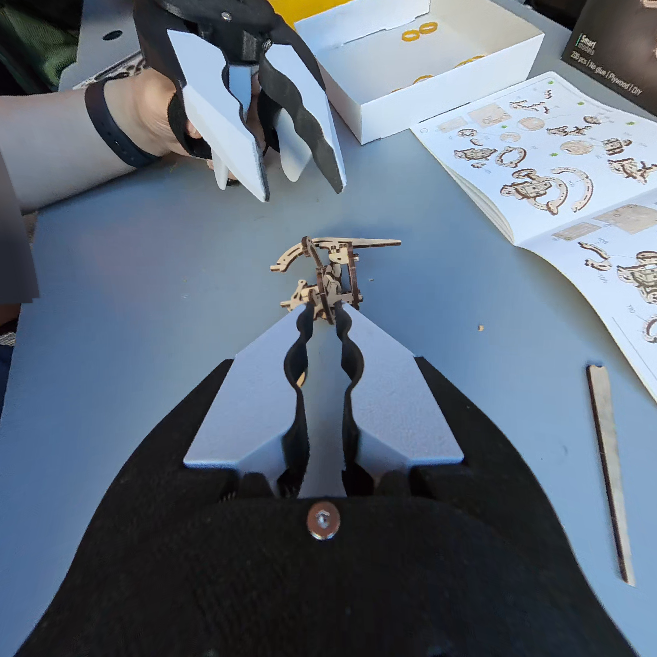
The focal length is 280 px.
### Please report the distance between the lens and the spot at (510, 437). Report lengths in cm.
15

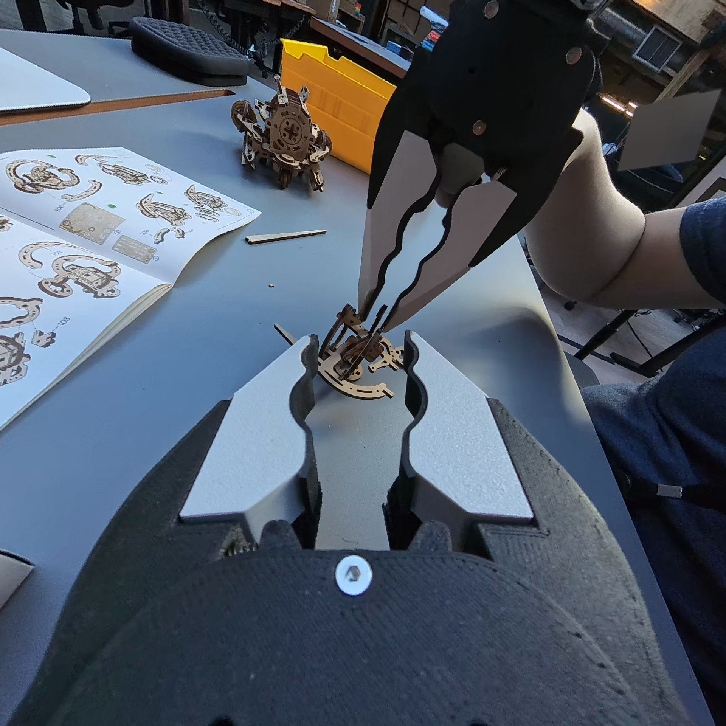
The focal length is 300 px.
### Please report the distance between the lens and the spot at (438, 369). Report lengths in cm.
11

